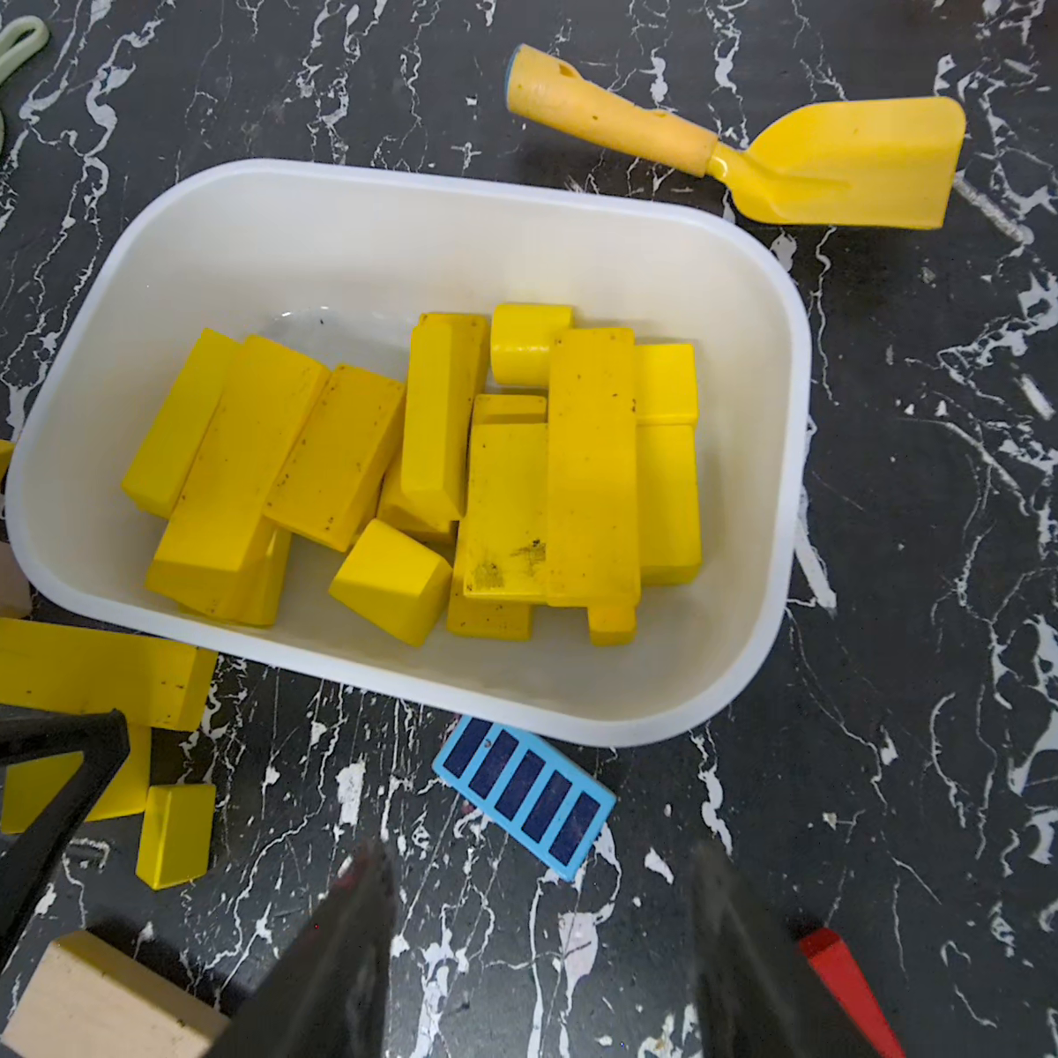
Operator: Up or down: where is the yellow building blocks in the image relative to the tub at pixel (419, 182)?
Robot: down
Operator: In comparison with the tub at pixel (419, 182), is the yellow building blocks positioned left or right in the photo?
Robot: right
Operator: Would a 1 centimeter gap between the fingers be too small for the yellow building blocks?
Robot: Yes
